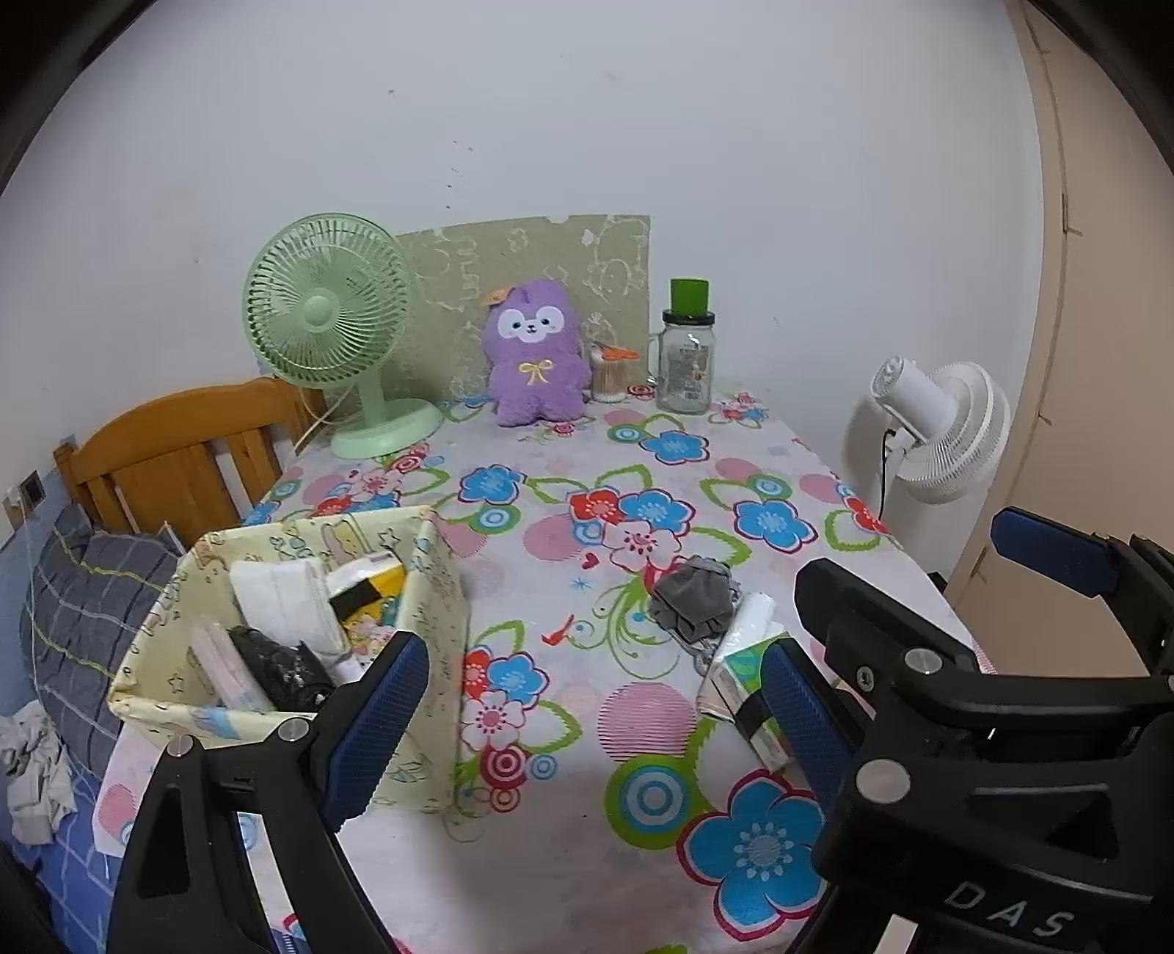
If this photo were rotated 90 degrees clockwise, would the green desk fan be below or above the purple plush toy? above
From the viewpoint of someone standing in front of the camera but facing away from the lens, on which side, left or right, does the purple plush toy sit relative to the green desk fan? right
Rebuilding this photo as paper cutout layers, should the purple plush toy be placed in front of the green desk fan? no
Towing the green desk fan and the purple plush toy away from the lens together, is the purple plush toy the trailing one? no
